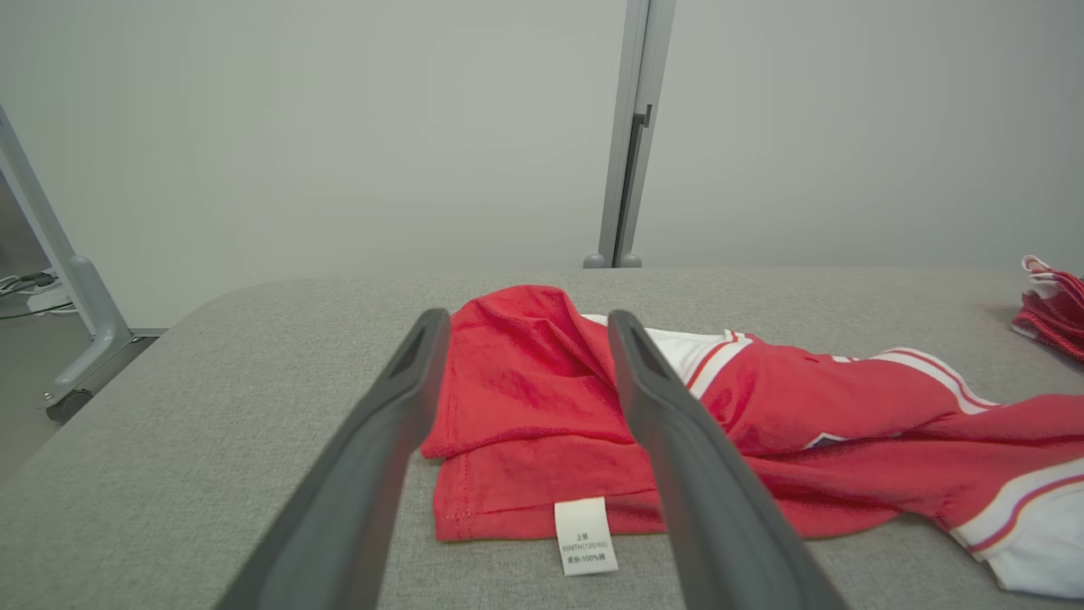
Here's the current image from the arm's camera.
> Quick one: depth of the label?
The depth is 7.7 inches.
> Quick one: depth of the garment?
The depth is 10.0 inches.
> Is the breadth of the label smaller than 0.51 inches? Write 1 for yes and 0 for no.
0
